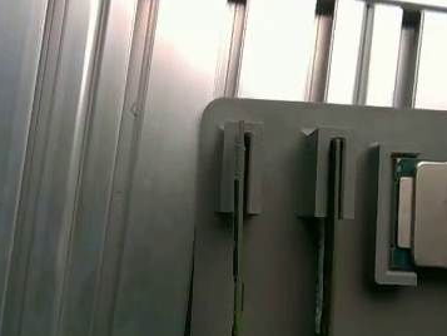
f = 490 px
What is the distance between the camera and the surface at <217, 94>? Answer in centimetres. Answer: around 22.3 cm
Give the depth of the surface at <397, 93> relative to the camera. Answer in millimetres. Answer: around 228 mm
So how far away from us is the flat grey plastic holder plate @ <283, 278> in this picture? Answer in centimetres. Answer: around 20.8 cm
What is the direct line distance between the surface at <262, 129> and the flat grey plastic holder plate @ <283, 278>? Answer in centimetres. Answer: around 6.4 cm
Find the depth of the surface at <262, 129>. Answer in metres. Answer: around 0.193 m
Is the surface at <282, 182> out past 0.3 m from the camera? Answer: no
